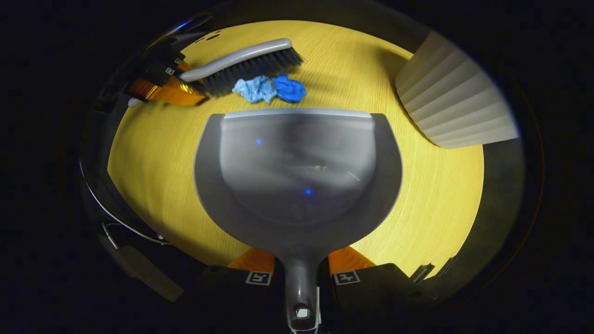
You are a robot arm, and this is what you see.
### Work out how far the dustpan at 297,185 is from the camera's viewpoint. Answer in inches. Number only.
7

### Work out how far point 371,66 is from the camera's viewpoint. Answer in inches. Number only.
9

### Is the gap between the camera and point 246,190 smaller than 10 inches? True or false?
true

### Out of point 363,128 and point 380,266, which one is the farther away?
point 363,128

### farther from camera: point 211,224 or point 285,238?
point 211,224

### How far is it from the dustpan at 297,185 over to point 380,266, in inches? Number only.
5

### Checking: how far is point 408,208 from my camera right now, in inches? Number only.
8

